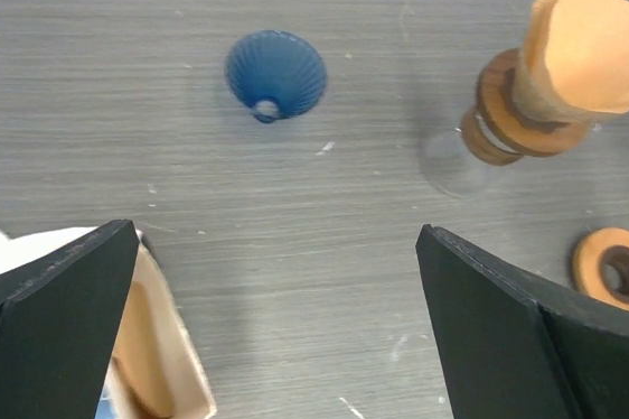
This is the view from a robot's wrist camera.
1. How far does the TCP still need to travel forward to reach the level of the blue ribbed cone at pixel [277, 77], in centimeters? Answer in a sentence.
The fingertips would draw level with the blue ribbed cone at pixel [277, 77] after a forward move of 30.9 centimeters.
